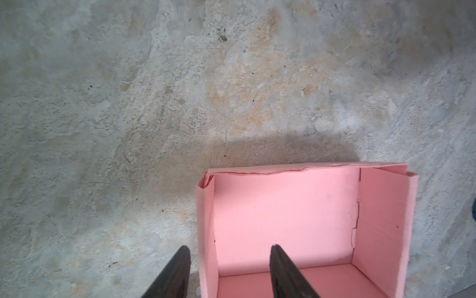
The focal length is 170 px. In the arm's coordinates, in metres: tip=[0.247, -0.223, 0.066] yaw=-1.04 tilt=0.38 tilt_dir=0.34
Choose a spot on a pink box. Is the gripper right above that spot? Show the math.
Pink box: pixel (334, 211)
Going straight down, the gripper lands at: (223, 211)
Error right in the image ≈ 0.111 m
Error up in the image ≈ -0.005 m
Image right, in the arm's axes = (cos(yaw), sin(yaw)) = (cos(-1.04), sin(-1.04)) = (0.506, -0.862)
Image up, in the arm's axes = (-sin(yaw), cos(yaw)) = (0.862, 0.506)
Move = error right × image right + error up × image up = 0.111 × (0.506, -0.862) + (-0.005) × (0.862, 0.506) = (0.052, -0.098) m
New position = tip + move = (0.247, -0.223) + (0.052, -0.098) = (0.299, -0.321) m
Distance to move = √(0.052² + (-0.098)²) = 0.111 m
Lined up (within 0.02 m)? 0.111 ≥ 0.02, so no
